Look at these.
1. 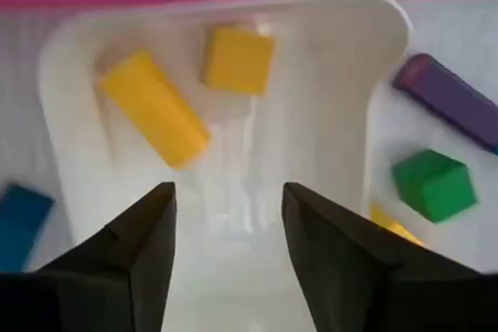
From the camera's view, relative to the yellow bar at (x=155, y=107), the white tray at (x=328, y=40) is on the right.
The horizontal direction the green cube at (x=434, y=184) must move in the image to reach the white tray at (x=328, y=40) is left.
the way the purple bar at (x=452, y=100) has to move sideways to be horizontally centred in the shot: left.
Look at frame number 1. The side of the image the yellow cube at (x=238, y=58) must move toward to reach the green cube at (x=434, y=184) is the right.
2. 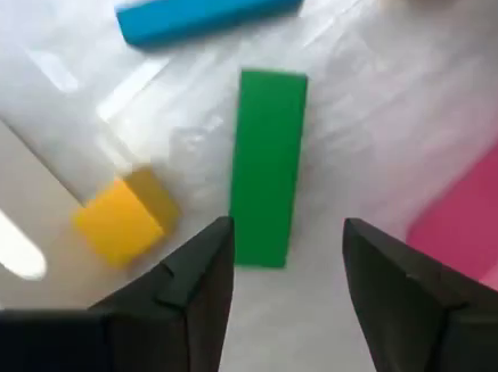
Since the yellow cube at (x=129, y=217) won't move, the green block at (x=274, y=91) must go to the left in the image to meet it.
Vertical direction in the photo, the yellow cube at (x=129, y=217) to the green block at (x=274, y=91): up.
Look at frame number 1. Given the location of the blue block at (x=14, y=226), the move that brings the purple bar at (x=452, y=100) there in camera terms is 10 in left, 3 in down and 0 in back.
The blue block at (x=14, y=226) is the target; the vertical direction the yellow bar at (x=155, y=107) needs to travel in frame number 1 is down.
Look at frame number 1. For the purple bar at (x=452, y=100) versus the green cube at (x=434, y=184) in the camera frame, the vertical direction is up.
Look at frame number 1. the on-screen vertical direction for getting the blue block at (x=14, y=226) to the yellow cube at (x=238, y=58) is up
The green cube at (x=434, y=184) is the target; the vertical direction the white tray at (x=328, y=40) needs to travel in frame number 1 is down.
